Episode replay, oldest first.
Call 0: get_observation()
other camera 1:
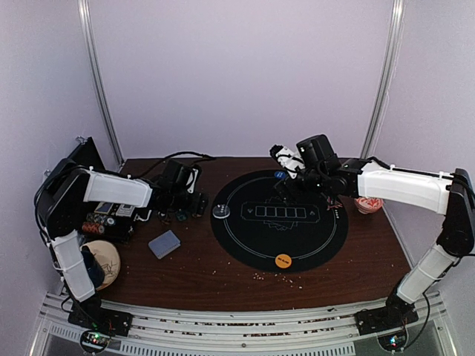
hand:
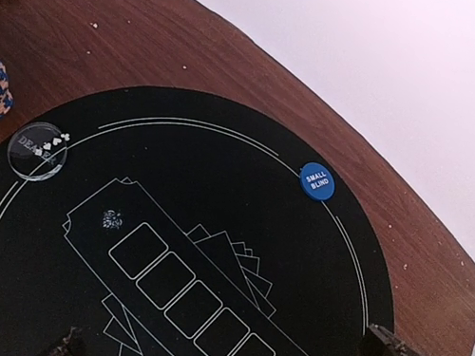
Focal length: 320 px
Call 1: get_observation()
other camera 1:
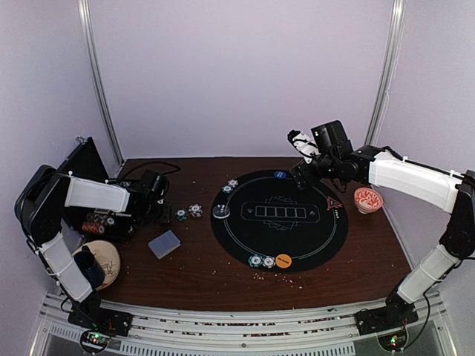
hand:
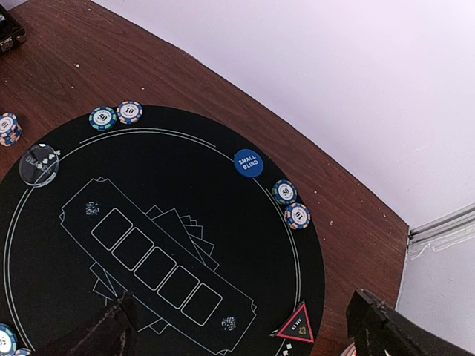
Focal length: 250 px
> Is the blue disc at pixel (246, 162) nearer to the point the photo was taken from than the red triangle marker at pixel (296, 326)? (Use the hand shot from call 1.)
No.
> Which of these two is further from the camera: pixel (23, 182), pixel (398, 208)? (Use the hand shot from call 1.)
Pixel (398, 208) is further away.
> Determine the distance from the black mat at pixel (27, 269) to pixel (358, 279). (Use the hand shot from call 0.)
I get 13.4 inches.
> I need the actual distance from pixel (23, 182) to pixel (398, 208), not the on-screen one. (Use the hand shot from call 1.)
Straight line: 27.0 inches.
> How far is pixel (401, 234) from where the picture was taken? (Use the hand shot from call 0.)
That's 15.8 inches.
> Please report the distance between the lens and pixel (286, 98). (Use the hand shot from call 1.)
Somewhere near 17.6 inches.
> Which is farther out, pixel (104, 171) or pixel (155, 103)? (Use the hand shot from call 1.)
Pixel (155, 103) is more distant.
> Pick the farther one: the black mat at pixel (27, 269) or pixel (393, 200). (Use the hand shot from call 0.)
Pixel (393, 200) is the farther one.
